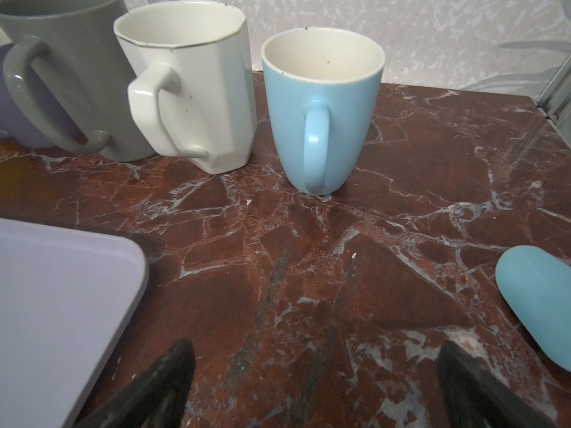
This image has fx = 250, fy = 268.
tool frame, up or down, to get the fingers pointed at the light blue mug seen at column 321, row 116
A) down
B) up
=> B
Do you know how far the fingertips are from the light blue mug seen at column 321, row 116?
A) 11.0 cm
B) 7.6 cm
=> A
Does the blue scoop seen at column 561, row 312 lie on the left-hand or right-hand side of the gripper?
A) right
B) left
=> A
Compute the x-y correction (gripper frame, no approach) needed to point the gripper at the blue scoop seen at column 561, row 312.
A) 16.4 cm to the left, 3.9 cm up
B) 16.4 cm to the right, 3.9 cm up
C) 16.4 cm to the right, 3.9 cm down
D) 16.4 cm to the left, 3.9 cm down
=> C
